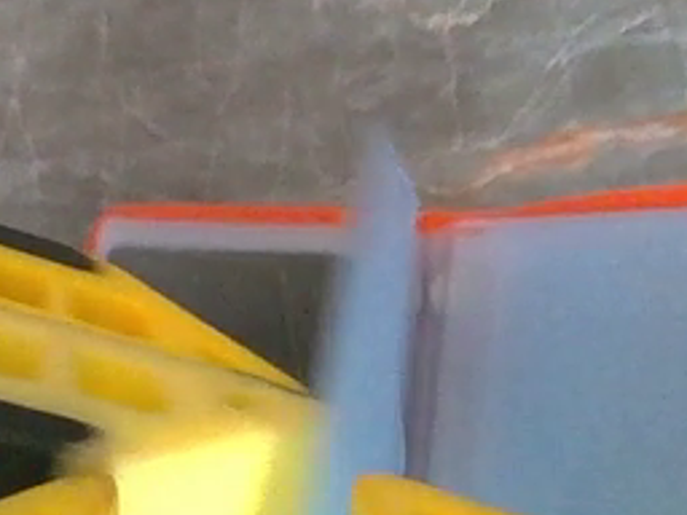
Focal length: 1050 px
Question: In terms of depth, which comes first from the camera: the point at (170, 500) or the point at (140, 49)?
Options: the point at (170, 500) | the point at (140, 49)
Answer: the point at (170, 500)

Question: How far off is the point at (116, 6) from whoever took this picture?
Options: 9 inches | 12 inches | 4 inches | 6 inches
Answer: 9 inches

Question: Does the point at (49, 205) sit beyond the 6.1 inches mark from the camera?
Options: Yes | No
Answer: Yes

